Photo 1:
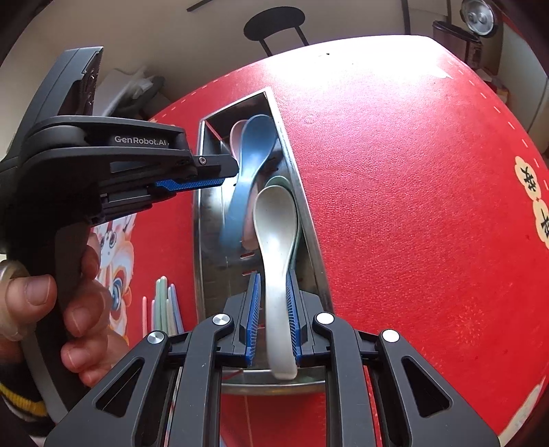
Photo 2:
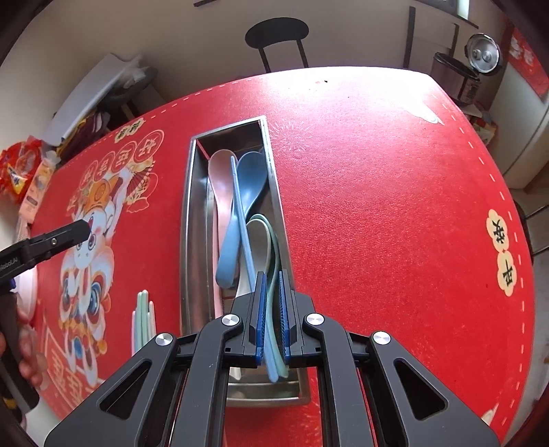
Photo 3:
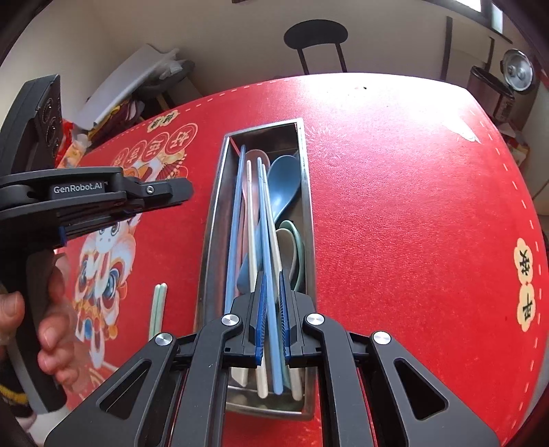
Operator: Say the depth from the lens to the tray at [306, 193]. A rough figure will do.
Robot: Approximately 7 inches
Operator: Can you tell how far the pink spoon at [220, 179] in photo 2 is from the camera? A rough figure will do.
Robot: Approximately 9 inches
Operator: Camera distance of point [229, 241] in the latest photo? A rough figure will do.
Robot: Approximately 8 inches
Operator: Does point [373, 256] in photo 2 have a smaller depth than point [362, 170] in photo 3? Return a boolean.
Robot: True
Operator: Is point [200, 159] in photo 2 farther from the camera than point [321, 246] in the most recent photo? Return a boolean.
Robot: True
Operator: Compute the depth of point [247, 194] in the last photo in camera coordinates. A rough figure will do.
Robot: Approximately 9 inches
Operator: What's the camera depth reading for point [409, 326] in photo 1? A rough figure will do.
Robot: Approximately 5 inches
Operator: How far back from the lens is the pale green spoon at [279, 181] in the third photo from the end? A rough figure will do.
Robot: Approximately 6 inches
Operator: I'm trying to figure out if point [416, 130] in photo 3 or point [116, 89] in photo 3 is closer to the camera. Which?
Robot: Point [416, 130] in photo 3
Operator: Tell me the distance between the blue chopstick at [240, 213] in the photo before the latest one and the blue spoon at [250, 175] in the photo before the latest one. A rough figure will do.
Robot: Approximately 2 inches
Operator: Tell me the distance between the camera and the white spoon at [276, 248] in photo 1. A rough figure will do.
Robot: Approximately 5 inches
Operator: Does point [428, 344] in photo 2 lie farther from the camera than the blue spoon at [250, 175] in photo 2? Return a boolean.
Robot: False
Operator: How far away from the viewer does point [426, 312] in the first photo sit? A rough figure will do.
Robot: Approximately 5 inches
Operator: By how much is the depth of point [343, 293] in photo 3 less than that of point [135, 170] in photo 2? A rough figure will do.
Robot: 5 inches
